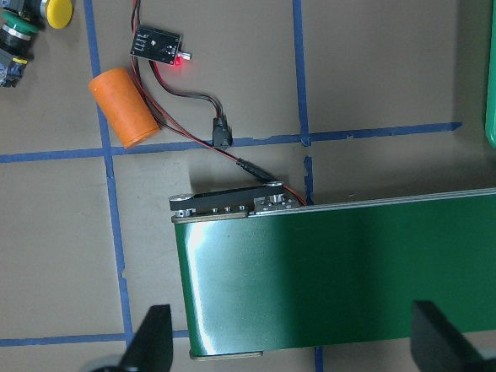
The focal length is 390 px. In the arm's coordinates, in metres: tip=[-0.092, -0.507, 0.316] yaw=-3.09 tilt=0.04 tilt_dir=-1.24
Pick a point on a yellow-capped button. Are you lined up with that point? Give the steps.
Yellow-capped button: pixel (59, 5)
Going straight down, the gripper lands at: (274, 209)
Gap right in the image ≈ -0.233 m
Gap up in the image ≈ 0.224 m
Image right, in the arm's axes = (cos(yaw), sin(yaw)) = (cos(-3.09), sin(-3.09)) = (-0.999, -0.052)
Image up, in the arm's axes = (-sin(yaw), cos(yaw)) = (0.052, -0.999)
Move = gap right × image right + gap up × image up = -0.233 × (-0.999, -0.052) + 0.224 × (0.052, -0.999) = (0.244, -0.212) m
Target = tip + move = (-0.092, -0.507) + (0.244, -0.212) = (0.152, -0.719) m
Length of the move = √(0.244² + (-0.212)²) = 0.323 m
Lined up (within 0.02 m)? 0.323 ≥ 0.02, so no
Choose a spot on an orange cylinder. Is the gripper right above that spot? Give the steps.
Orange cylinder: pixel (117, 97)
Going straight down, the gripper lands at: (274, 209)
Gap right in the image ≈ -0.168 m
Gap up in the image ≈ 0.122 m
Image right, in the arm's axes = (cos(yaw), sin(yaw)) = (cos(-3.09), sin(-3.09)) = (-0.999, -0.052)
Image up, in the arm's axes = (-sin(yaw), cos(yaw)) = (0.052, -0.999)
Move = gap right × image right + gap up × image up = -0.168 × (-0.999, -0.052) + 0.122 × (0.052, -0.999) = (0.174, -0.113) m
Target = tip + move = (-0.092, -0.507) + (0.174, -0.113) = (0.082, -0.620) m
Length of the move = √(0.174² + (-0.113)²) = 0.207 m
Lined up (within 0.02 m)? 0.207 ≥ 0.02, so no
